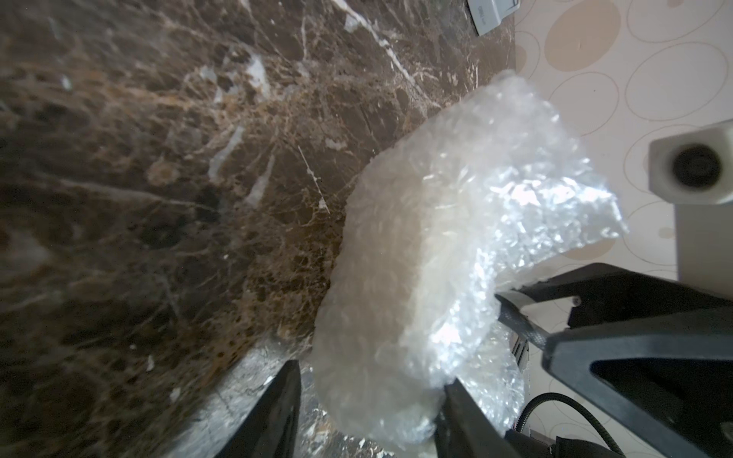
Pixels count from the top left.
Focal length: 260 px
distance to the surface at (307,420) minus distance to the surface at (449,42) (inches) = -4.9
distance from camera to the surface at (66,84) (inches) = 2.7
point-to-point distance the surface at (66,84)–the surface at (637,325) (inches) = 8.1
